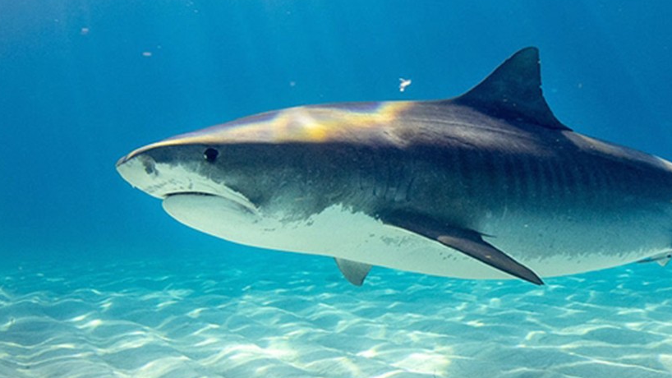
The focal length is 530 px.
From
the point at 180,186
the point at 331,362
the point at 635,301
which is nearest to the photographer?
the point at 180,186

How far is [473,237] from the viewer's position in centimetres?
279

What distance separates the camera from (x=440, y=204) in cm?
295

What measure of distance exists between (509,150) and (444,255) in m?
0.86

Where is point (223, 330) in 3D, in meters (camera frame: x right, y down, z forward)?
(-1.28, 1.63, 6.39)

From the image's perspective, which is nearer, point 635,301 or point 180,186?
point 180,186

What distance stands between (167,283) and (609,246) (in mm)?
10034

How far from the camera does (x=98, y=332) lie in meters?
6.63

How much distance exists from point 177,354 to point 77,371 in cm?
86

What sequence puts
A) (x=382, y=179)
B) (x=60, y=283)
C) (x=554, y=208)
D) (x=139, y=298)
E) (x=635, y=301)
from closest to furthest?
(x=382, y=179), (x=554, y=208), (x=635, y=301), (x=139, y=298), (x=60, y=283)

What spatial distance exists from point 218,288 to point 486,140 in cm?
829

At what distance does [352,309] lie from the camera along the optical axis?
7530 millimetres

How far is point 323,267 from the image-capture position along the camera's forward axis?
594 inches

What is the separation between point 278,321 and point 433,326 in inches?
76.6

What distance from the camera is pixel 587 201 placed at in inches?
140

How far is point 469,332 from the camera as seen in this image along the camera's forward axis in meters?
5.71

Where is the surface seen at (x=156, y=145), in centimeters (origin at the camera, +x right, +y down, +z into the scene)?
(-76, -19, 234)

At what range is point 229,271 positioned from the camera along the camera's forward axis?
14.5 metres

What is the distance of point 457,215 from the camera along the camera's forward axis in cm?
299

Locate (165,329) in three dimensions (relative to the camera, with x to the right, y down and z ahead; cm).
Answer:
(-203, 169, 670)

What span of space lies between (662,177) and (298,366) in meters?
3.29

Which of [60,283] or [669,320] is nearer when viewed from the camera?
[669,320]

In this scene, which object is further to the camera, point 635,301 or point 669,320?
point 635,301
